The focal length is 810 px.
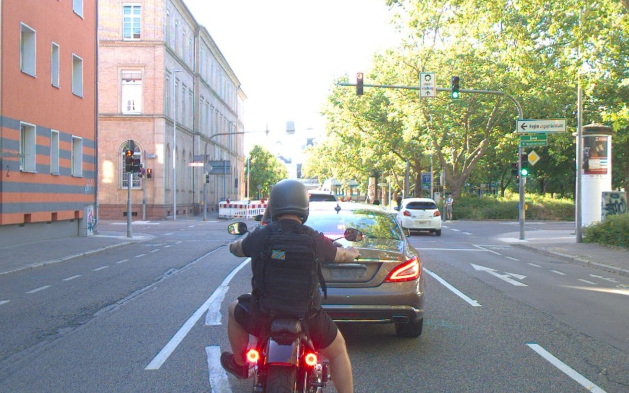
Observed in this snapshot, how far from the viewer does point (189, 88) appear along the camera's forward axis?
58241 millimetres

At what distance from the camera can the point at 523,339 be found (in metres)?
8.74

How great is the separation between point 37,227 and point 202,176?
38261 millimetres

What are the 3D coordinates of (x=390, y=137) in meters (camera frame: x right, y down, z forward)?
(6.79, -5.02, 72.00)

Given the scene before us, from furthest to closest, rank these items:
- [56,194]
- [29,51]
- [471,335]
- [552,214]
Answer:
[552,214]
[56,194]
[29,51]
[471,335]

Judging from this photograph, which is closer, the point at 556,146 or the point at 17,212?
the point at 17,212

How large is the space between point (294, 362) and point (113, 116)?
4561 centimetres

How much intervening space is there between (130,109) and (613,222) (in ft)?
107

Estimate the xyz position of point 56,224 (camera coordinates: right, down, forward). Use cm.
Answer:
(-862, 89, 2712)

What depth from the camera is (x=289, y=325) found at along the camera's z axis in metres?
4.59

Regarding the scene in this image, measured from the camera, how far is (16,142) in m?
23.0

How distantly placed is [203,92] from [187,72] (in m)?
6.71

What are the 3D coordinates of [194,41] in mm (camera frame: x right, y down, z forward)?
(-9010, -11055, 60522)

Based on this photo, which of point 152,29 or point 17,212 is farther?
point 152,29

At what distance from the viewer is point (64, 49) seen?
2728 centimetres

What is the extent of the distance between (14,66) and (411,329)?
697 inches

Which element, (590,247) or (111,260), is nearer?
(111,260)

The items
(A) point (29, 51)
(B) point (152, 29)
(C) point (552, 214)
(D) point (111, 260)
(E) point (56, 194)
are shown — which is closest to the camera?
(D) point (111, 260)

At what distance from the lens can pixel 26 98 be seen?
23802 millimetres

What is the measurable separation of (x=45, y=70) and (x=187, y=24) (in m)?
32.5

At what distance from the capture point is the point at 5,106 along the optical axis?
2209cm

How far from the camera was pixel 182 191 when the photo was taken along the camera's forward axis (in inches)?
2176

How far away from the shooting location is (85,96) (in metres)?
29.7
